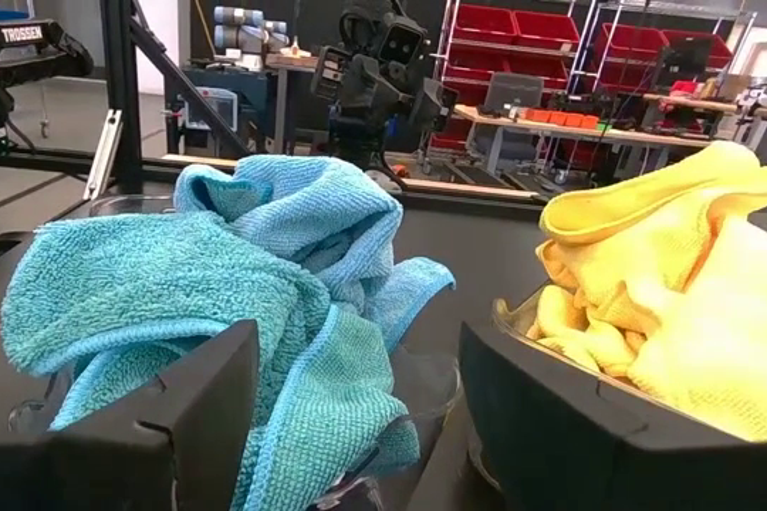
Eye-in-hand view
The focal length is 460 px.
1. Please find the distance between the yellow cloth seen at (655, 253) and the gripper's fingertips. Report lengths in inches. Just the number.
9.6
2. In this image, is the soft blue towel seen at (303, 205) less than 10 inches from the tips of the fingers? Answer yes or no.
Yes
3. How much more forward travel do the fingers need to be level with the turquoise towel seen at (135, 283)? Report lengths in inches. Just the number.
3.2
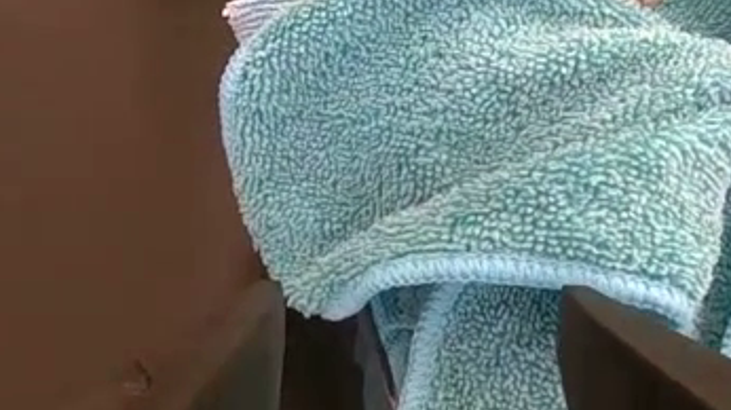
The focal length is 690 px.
4. Please find the distance between the turquoise towel seen at (512, 136) and the gripper's fingertips. Report lengths in inches. Just the number.
2.6
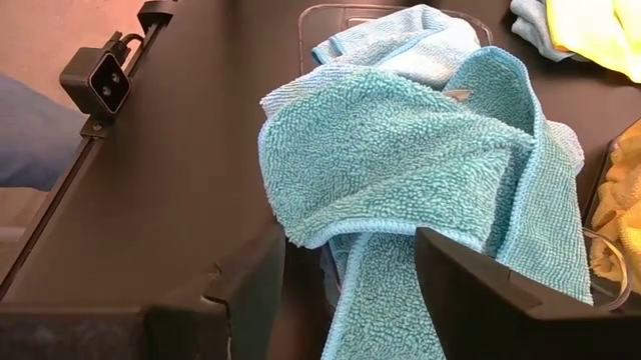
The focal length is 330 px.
5. Please find the distance between the soft blue towel seen at (391, 159) and the gripper's fingertips. Report lengths in inches. Just the number.
2.6
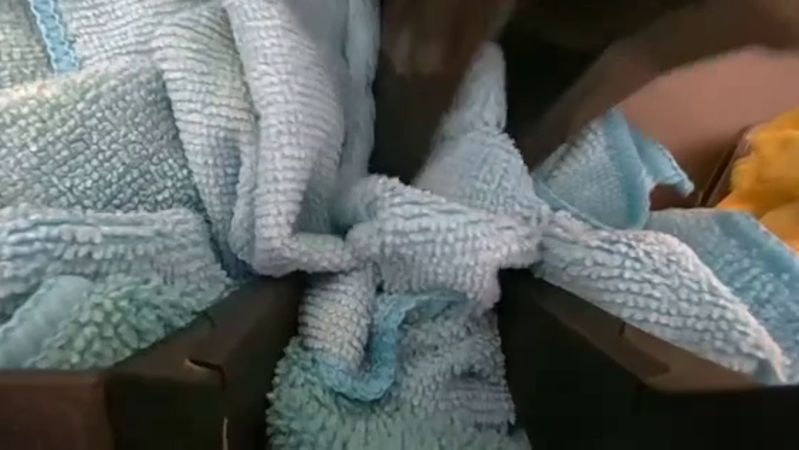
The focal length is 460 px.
6. Please find the distance between the yellow cloth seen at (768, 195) and the gripper's fingertips. Report lengths in inches. Just the number.
9.2
